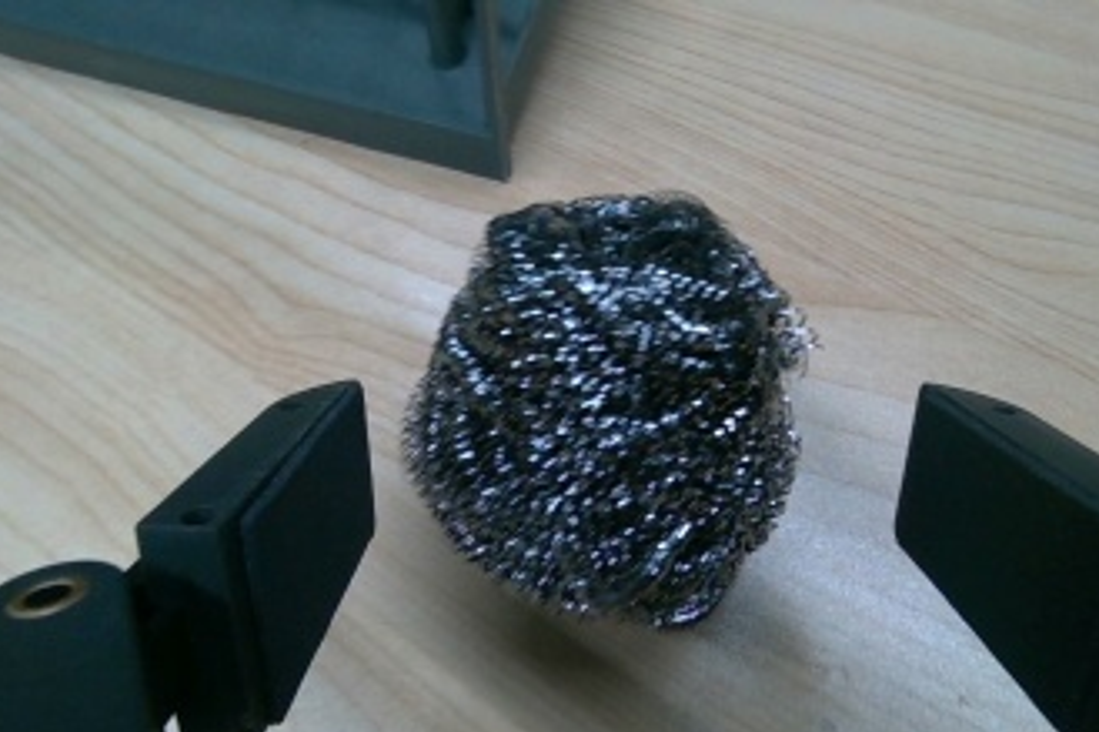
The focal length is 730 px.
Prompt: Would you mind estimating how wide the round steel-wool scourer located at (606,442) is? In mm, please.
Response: It measures about 55 mm.

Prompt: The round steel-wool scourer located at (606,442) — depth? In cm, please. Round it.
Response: I'd say 9 cm.

